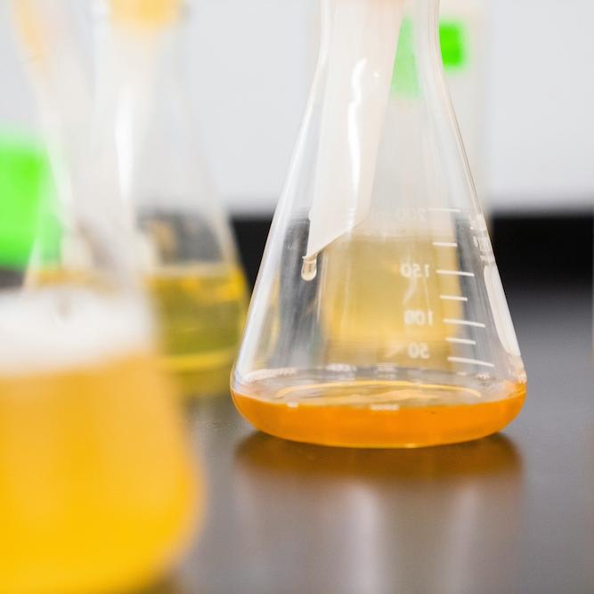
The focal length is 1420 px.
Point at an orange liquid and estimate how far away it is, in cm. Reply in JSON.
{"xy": [379, 412], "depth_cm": 38.2}
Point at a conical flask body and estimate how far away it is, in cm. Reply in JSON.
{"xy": [172, 200], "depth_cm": 51.4}
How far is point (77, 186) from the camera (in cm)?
30.0
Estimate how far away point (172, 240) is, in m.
0.514
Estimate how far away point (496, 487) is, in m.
0.363
